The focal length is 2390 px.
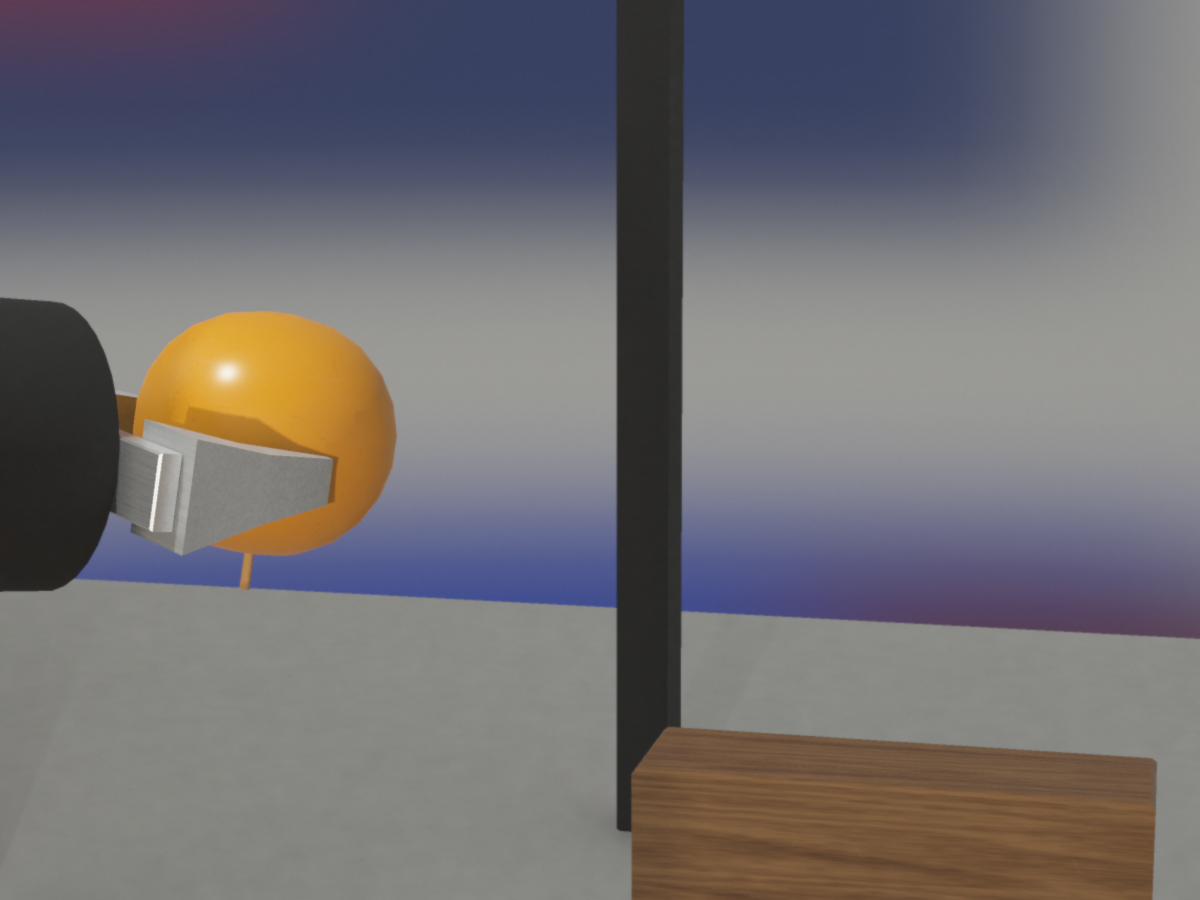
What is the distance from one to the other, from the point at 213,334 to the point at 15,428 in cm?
7.4

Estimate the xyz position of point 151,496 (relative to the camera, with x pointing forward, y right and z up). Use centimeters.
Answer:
(52.6, -9.9, -1.0)

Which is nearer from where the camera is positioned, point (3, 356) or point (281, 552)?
point (3, 356)

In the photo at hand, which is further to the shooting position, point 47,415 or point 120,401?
point 120,401

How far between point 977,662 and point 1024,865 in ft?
8.732

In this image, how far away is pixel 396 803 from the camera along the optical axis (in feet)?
11.764

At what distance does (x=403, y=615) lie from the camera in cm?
477.1

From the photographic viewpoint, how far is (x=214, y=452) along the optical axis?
53.0cm

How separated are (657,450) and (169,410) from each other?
2778 millimetres

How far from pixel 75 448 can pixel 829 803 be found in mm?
1325

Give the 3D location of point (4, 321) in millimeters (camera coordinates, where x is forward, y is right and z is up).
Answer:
(534, -133, 29)

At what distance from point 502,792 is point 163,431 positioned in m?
3.148

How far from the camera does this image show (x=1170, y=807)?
3.561m

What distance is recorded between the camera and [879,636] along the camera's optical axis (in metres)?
4.596

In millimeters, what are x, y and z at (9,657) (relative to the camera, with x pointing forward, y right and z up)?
(4448, -1101, -387)

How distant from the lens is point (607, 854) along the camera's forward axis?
335.8 cm

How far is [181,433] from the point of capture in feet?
1.736

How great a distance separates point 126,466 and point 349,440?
6.4 cm

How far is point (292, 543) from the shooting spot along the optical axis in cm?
58.7

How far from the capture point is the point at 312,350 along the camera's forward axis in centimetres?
58.1

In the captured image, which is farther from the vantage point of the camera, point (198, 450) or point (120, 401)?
point (120, 401)
